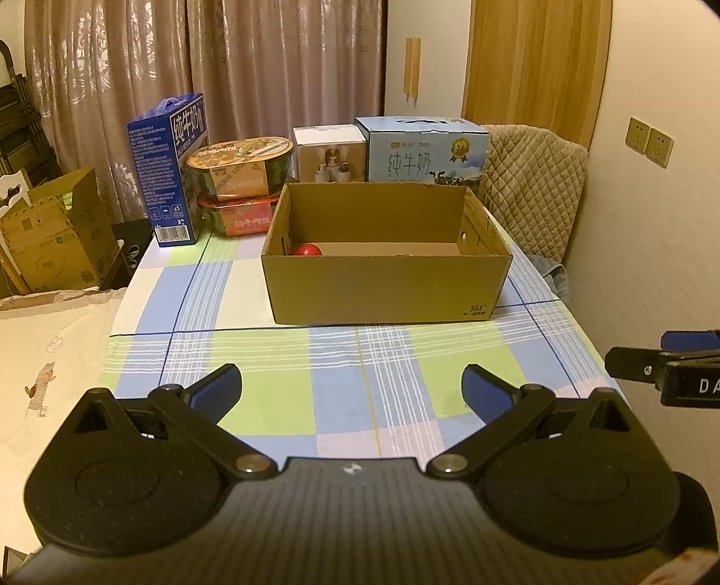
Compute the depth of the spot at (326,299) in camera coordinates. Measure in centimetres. 46.0 centimetres
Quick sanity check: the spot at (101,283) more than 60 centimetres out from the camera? yes
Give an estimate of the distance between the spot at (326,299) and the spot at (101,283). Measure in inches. 43.2 inches
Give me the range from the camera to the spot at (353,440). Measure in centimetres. 36.2 centimetres
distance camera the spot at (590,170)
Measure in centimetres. 85.4 centimetres
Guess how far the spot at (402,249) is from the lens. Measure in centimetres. 63.7 centimetres
